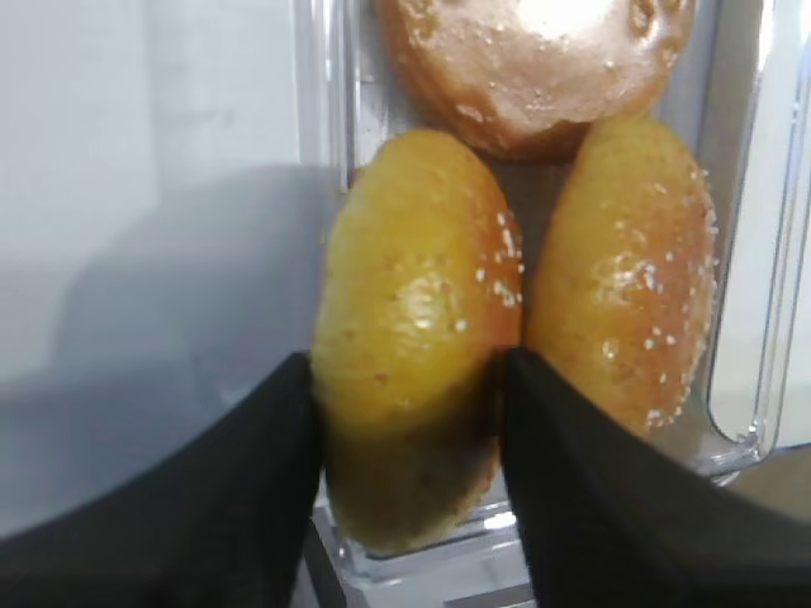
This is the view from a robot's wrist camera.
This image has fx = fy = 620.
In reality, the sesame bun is 3.3 cm wide.
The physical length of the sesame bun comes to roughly 8.5 cm.
